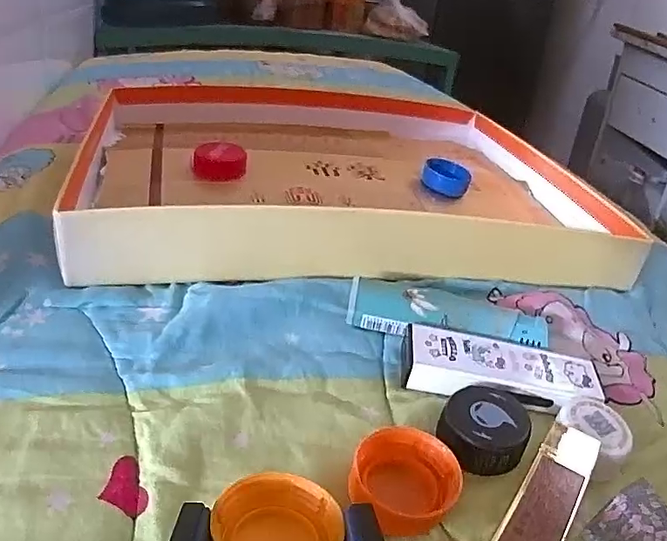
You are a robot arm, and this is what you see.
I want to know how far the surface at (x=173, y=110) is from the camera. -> Approximately 387 millimetres
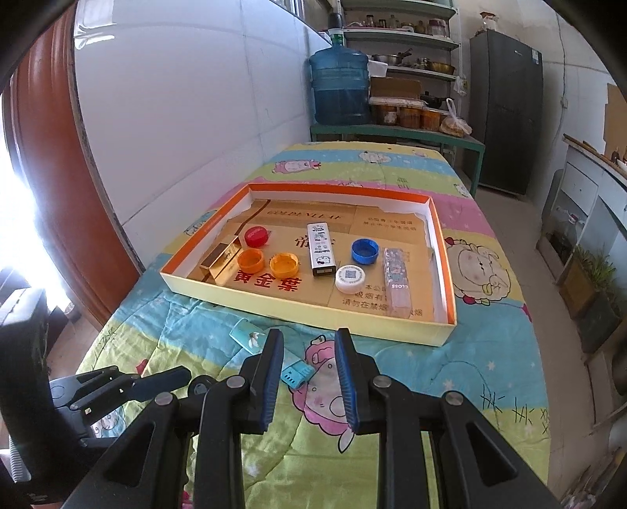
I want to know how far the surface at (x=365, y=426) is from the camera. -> Approximately 66 millimetres
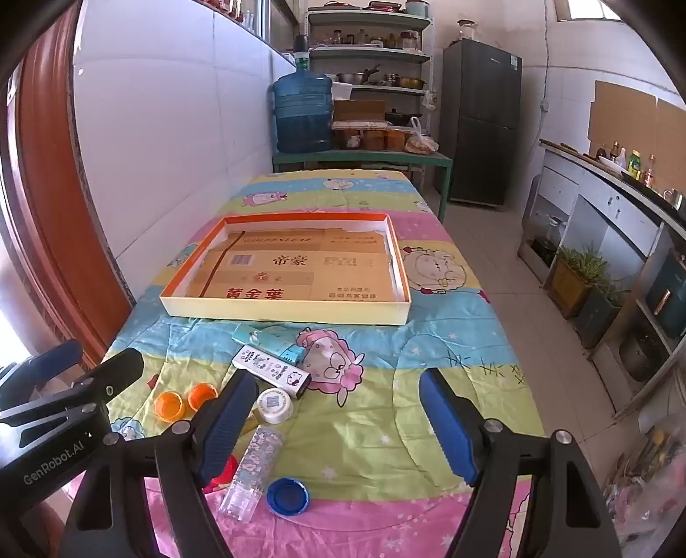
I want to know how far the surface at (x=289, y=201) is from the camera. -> Approximately 603 millimetres
